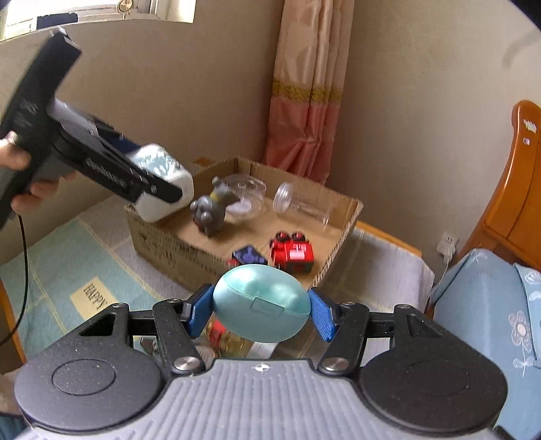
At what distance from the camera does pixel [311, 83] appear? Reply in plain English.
Close to 66.3 cm.
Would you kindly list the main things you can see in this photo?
I can see an open brown box with small objects in it, a rounded teal object, a second black gripper holding something white, a curtain, a table and a blue chair.
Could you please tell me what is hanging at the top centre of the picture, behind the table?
A pinkish-orange curtain
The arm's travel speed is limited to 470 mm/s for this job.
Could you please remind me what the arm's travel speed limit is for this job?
The arm's travel speed limit is 470 mm/s.
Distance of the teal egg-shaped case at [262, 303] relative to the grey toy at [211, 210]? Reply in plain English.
Looks like 24.2 cm.
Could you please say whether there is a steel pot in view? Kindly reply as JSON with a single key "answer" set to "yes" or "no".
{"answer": "no"}
